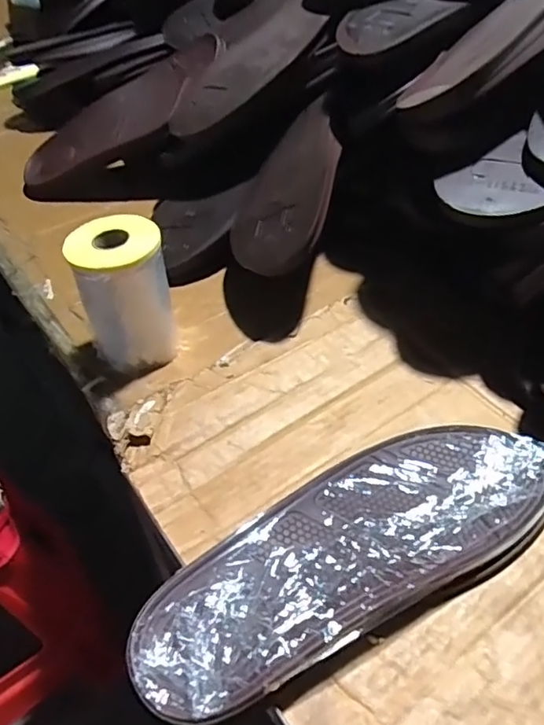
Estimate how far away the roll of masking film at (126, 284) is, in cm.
43.2
